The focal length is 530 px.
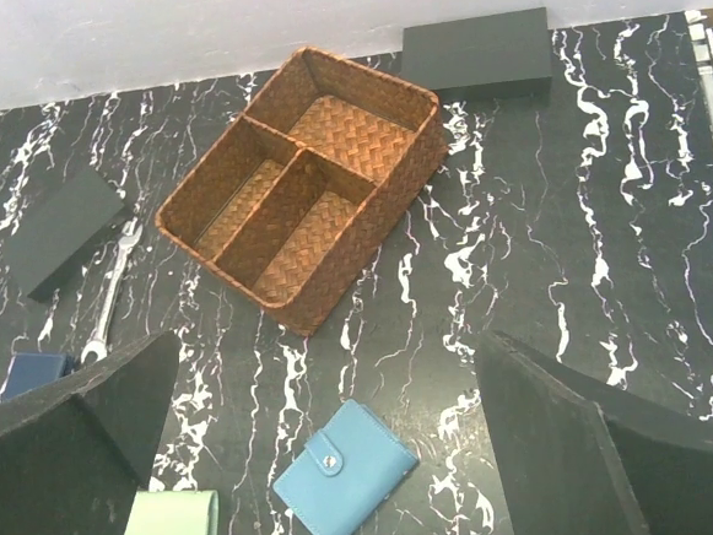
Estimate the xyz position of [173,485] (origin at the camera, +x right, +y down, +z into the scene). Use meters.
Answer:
(-0.177, 0.211, 0.502)

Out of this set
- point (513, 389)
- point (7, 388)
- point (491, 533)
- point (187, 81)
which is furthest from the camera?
point (187, 81)

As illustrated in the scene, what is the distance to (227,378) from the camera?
534 mm

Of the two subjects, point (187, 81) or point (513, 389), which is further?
point (187, 81)

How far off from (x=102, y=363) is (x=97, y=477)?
2.5 cm

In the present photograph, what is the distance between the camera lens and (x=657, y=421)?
80 mm

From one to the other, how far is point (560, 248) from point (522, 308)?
0.070m

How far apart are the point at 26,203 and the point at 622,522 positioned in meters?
0.812

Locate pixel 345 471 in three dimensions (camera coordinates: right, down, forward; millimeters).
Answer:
(-10, 173, 449)

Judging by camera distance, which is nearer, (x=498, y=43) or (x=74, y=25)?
(x=498, y=43)

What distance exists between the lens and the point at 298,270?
56.4cm

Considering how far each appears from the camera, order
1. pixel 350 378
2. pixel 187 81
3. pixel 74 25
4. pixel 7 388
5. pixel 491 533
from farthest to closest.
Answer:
1. pixel 187 81
2. pixel 74 25
3. pixel 7 388
4. pixel 350 378
5. pixel 491 533

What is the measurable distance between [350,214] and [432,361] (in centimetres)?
18.4

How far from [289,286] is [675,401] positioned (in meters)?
0.361

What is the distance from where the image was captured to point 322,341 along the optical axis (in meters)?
0.527

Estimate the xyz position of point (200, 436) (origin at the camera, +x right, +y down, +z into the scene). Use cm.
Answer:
(-15.4, 16.7, 51.6)

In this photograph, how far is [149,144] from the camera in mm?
697

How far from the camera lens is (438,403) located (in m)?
0.477

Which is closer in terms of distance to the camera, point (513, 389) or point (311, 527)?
point (513, 389)

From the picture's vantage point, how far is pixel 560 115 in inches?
22.35

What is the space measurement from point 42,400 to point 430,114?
1.529 ft

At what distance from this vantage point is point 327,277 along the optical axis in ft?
1.629

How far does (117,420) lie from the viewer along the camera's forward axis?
4.13 inches
